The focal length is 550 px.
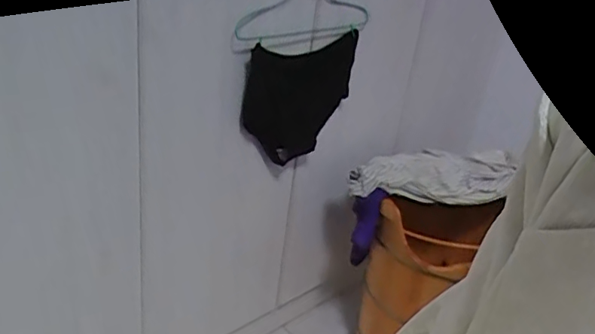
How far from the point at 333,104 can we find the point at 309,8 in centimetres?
24.5

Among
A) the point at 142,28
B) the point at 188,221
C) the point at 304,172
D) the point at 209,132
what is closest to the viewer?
the point at 142,28

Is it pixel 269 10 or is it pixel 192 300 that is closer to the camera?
pixel 269 10

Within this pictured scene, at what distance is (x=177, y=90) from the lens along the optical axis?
84.1 centimetres

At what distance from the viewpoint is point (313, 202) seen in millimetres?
1328

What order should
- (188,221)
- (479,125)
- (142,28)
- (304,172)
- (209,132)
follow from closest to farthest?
(142,28), (209,132), (188,221), (304,172), (479,125)

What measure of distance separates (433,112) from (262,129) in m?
0.637

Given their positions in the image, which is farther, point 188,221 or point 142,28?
point 188,221

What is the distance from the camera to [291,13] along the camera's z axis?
2.975ft

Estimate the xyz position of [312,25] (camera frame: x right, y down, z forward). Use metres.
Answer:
(0.027, -0.250, 0.970)

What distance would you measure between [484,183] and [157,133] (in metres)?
0.751

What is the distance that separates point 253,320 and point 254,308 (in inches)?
1.90

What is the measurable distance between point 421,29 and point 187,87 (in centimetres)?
63.9

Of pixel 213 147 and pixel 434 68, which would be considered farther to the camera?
pixel 434 68

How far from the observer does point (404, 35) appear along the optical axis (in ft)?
4.000

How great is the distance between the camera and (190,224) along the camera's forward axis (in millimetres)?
1086

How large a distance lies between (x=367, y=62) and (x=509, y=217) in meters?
0.905

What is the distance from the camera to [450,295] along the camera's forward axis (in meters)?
0.374

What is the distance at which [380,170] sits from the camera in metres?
1.176

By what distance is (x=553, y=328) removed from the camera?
9.45 inches

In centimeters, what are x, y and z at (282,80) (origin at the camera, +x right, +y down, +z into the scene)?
(-2.6, -15.1, 96.1)

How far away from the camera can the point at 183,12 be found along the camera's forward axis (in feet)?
2.405

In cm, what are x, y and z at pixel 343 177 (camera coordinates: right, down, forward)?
(11.2, 2.5, 133.9)
